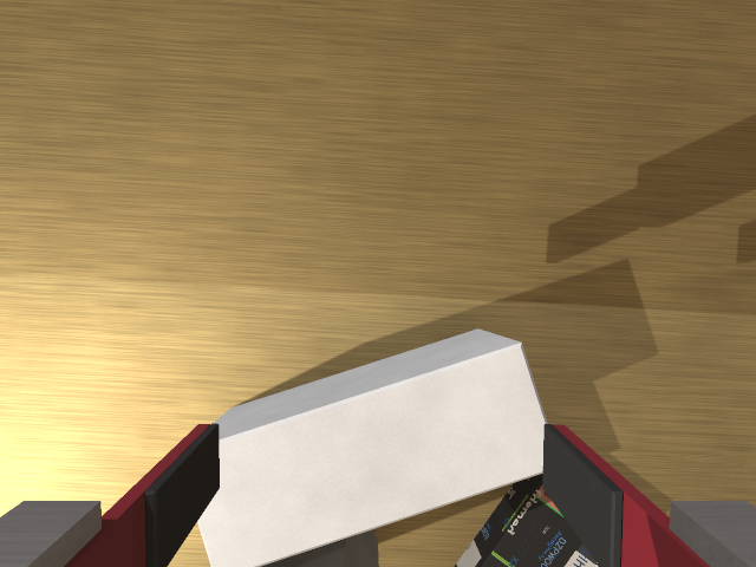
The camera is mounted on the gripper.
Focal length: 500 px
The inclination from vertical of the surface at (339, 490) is 90 deg.
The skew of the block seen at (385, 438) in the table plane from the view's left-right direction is 18 deg.
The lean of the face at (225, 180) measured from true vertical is 90 deg.
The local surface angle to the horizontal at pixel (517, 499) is 90 deg.
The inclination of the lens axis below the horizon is 88 deg.
